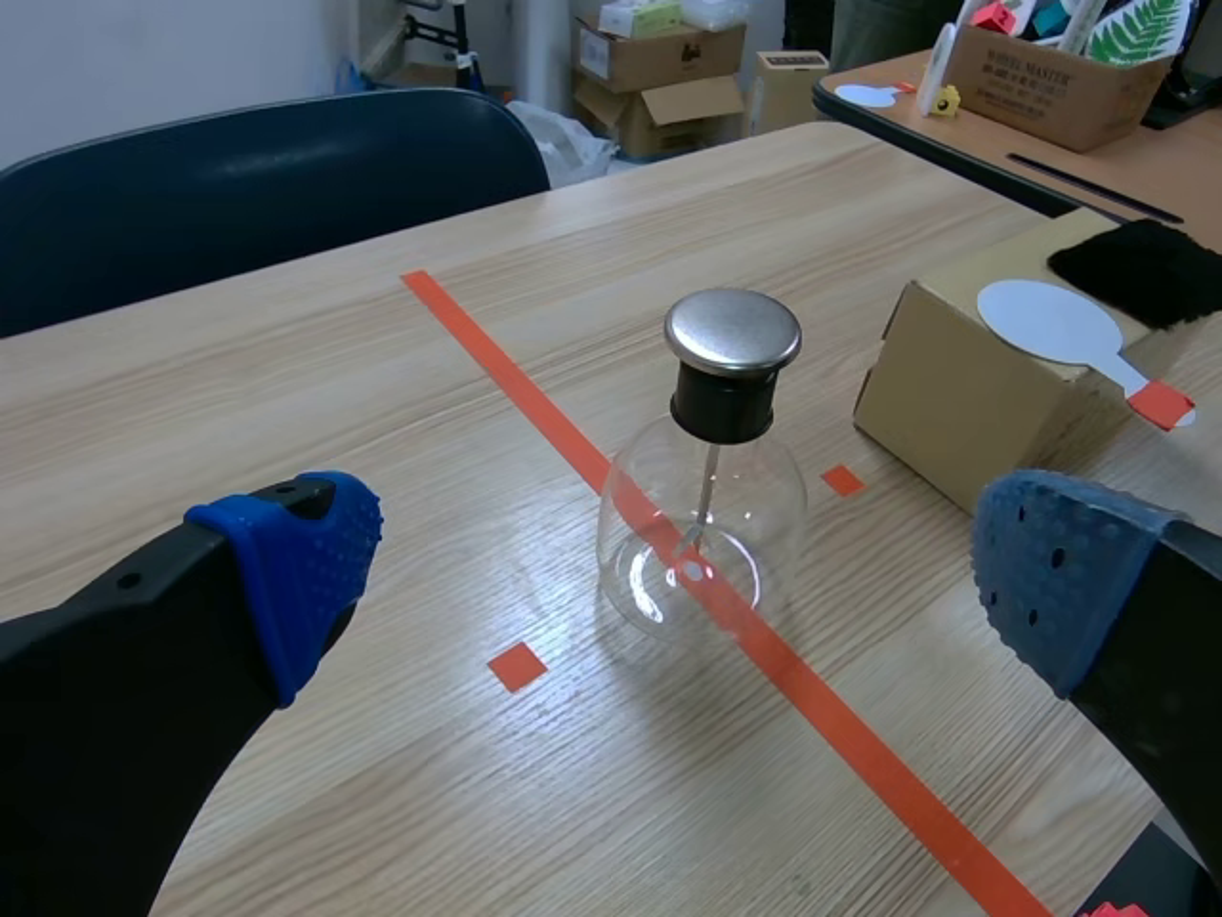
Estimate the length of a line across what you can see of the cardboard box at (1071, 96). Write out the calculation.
Actual size ≈ 21.4 cm
Endpoints: (946, 76), (1146, 109)
Size in pixels = √((1146 − 946)² + (109 − 76)²) = 203 px
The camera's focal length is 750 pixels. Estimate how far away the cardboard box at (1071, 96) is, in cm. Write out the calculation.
Depth = focal length × actual size ÷ size in pixels = 750 × 21.4 ÷ 203 = 79.1 cm
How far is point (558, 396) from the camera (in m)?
0.470
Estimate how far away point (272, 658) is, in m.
0.088
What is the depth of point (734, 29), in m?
2.160
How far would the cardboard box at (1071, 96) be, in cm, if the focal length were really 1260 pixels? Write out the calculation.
Depth = focal length × actual size ÷ size in pixels = 1260 × 21.4 ÷ 203 = 132.8 cm
